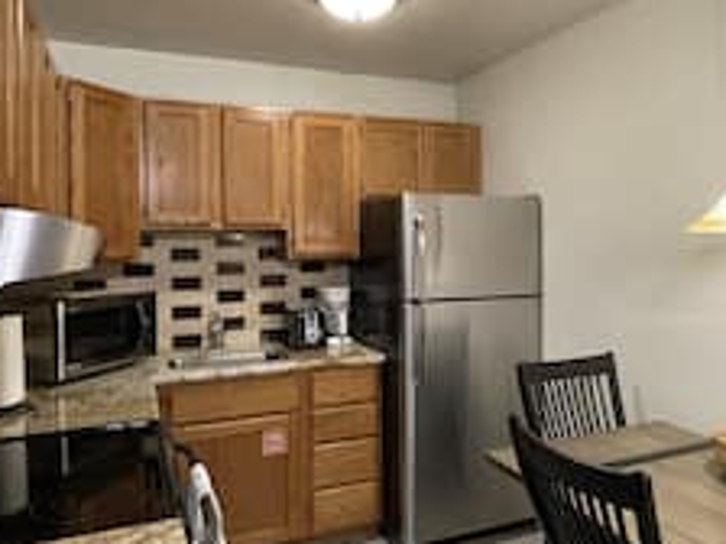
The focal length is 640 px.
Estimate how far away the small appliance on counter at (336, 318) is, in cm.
338.7
